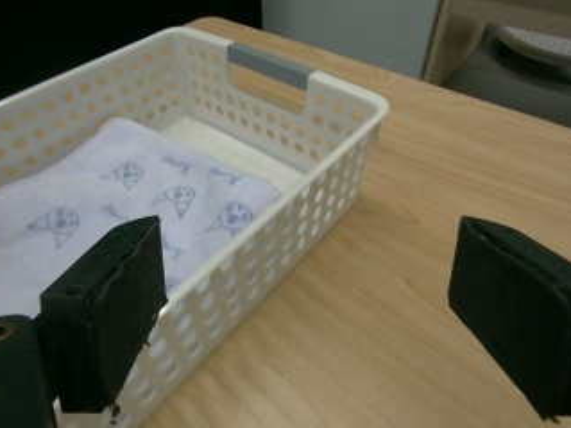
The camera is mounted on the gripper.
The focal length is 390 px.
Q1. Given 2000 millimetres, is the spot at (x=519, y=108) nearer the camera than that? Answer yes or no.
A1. yes

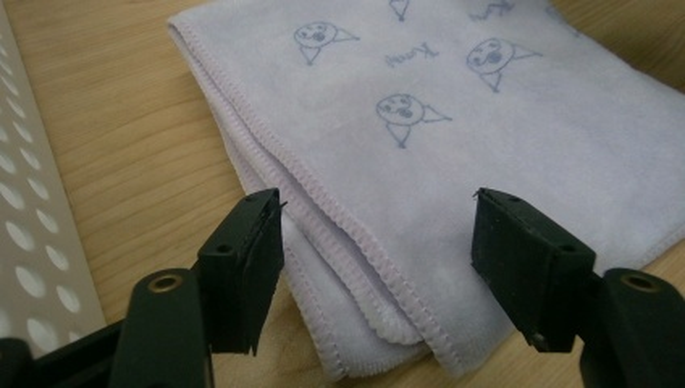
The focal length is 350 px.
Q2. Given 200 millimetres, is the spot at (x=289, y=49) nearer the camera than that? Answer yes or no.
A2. yes

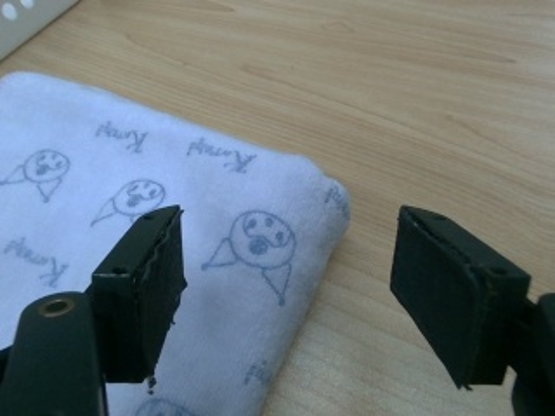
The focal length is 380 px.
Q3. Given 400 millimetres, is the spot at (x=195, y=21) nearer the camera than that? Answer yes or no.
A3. yes

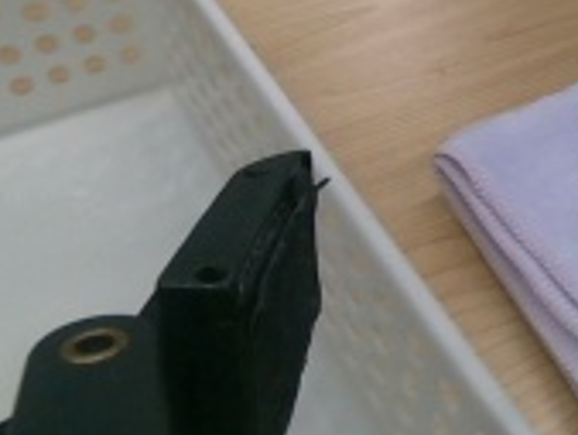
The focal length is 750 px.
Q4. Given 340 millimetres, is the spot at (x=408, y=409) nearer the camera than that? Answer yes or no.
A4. yes

